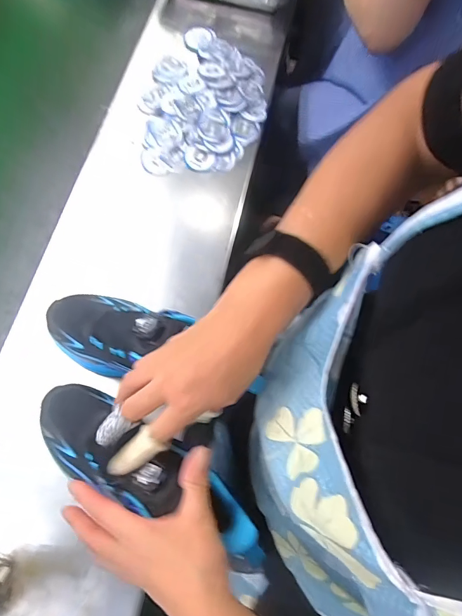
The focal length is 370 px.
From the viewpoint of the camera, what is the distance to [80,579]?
335 mm

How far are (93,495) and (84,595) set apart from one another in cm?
14.7

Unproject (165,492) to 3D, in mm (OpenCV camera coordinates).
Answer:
(-54, 153, 281)

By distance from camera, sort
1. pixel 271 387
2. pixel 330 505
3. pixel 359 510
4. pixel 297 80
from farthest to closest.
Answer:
pixel 297 80 > pixel 271 387 > pixel 330 505 > pixel 359 510

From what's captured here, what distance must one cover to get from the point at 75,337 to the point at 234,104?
42.3cm

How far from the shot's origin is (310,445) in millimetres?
254

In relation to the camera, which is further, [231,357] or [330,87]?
[330,87]

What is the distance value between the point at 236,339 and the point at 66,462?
218mm

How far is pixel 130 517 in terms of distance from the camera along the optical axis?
0.262m

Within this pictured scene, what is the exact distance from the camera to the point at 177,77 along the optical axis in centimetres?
62.6

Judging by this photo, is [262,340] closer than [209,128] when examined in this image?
Yes

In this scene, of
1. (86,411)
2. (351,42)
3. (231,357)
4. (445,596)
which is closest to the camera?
(445,596)

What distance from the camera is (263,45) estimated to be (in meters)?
0.719

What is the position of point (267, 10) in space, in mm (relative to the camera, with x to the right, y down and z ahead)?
(57, -484, 702)

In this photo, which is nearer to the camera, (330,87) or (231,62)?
(231,62)

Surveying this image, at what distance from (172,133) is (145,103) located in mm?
76

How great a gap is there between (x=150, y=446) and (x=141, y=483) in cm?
3.4

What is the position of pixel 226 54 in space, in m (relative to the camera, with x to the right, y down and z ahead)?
(-0.011, -0.385, 0.644)

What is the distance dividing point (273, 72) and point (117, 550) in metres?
0.684

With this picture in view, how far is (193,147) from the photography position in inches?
22.47

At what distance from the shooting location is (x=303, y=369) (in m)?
0.284

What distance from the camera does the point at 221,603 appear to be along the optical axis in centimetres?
22.3

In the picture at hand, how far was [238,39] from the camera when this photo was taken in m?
0.724
